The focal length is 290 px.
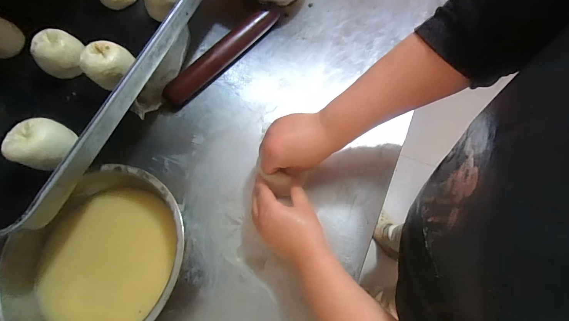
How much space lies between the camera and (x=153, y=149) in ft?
1.56

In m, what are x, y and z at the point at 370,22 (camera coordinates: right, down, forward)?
(0.165, -0.266, 0.562)

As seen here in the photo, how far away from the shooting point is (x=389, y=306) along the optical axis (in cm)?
90.4

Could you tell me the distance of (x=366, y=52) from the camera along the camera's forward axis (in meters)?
0.53

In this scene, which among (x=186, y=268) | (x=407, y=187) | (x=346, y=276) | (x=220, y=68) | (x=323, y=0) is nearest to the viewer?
(x=346, y=276)

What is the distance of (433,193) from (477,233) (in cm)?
12.5

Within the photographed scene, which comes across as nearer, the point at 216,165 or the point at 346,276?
the point at 346,276

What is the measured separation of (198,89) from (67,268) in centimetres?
32.7

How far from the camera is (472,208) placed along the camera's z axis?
0.738ft

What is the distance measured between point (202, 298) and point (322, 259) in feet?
0.58

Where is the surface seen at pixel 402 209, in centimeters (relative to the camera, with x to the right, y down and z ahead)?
(47.0, 19.5, 116.2)

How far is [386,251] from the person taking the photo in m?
1.12

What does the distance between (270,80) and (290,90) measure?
40 millimetres

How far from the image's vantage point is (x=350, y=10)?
576mm

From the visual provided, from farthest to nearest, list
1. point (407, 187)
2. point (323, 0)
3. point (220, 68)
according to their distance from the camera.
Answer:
point (407, 187), point (323, 0), point (220, 68)

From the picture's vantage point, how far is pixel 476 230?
21.3 cm

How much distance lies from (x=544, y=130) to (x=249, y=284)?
0.34 m

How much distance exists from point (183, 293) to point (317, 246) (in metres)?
0.20

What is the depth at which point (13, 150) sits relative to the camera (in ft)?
1.03

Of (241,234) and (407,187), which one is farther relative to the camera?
(407,187)

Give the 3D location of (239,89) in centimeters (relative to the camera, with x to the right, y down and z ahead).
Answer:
(-8.0, -12.6, 52.0)

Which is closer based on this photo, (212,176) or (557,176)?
(557,176)

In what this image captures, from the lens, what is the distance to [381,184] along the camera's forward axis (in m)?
0.44
